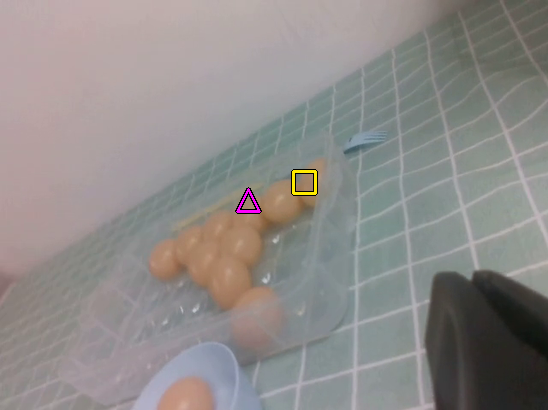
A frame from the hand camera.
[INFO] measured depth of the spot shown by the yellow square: 513mm.
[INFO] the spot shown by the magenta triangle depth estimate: 559mm.
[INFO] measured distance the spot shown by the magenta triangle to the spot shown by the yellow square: 76mm.
